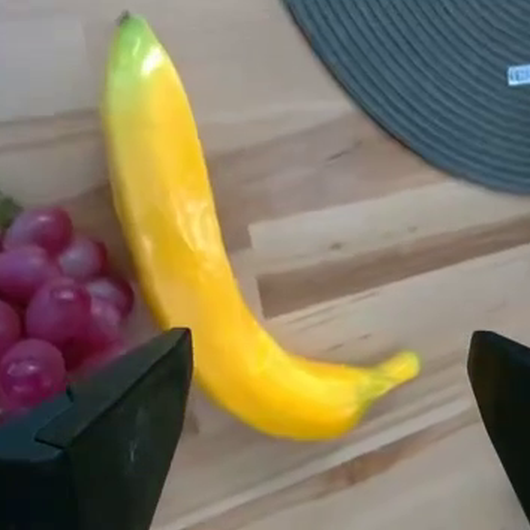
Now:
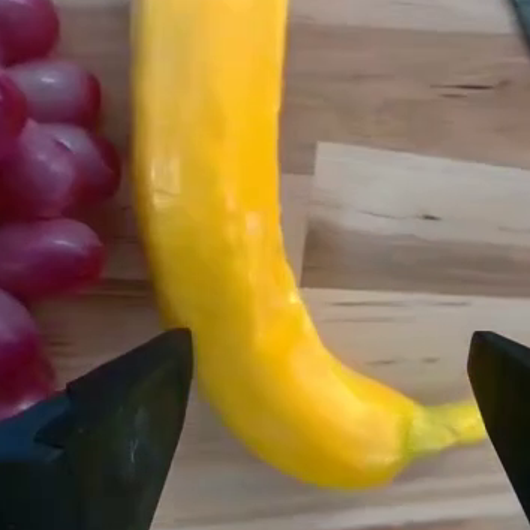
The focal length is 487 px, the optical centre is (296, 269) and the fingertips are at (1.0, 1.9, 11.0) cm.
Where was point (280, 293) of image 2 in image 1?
[251, 333]
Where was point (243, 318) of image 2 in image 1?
[232, 353]
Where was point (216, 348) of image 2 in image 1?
[215, 371]
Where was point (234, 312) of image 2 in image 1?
[224, 349]
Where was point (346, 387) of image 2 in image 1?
[311, 375]
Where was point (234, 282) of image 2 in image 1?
[219, 330]
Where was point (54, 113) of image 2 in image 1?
[85, 275]
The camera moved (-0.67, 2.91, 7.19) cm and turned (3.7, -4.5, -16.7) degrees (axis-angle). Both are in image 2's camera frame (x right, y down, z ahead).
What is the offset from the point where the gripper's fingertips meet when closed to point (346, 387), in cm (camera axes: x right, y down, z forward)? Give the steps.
Same point in image 1: (311, 375)
Lens distortion: small
Without the rotation = (311, 375) rotated by (-3.7, 4.5, 16.7) degrees = (313, 414)
Shift in x = 313 - 346 = -33 px
Pixels from centre = 313 - 296 = 17 px
Depth = (focal length · move right - pixels from centre · move ahead) / shift = (487 · (-0.67) - 17 · 7.19) / (-33) = (-326.29 - 122.23) / (-33) = -448.52 / (-33) = 13.6 cm
Right of the camera = (x - centre x) · depth / focal length = (346 - 296) · 13.6 / 487 = 1.4 cm
Down from the camera = (y - centre y) · depth / focal length = (387 - 269) · 13.6 / 487 = 3.3 cm
Offset = (right, down, depth) - fingertips = (1.4, 3.3, 13.6) - (1.0, 1.9, 11.0) = (0.4, 1.4, 2.6) cm
Between the fingers? no
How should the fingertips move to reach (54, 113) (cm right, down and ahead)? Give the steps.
Same point in image 1: (85, 275)
Lens distortion: small
Without the rotation = (85, 275) rotated by (-3.7, 4.5, 16.7) degrees = (131, 252)
Shift in y = 252 - 113 = 139 px
Pixels from centre = 252 - 269 = -17 px
Depth = (focal length · move down - pixels from centre · move ahead) / shift = (487 · 2.91 - (-17) · 7.19) / 139 = (1417.17 - (-122.23)) / 139 = 1539.4 / 139 = 11.1 cm
Right of the camera = (x - centre x) · depth / focal length = (54 - 296) · 11.1 / 487 = -5.5 cm
Down from the camera = (y - centre y) · depth / focal length = (113 - 269) · 11.1 / 487 = -3.6 cm
Offset = (right, down, depth) - fingertips = (-5.5, -3.6, 11.1) - (1.0, 1.9, 11.0) = (-6.5, -5.5, 0.1) cm
Between the fingers? no
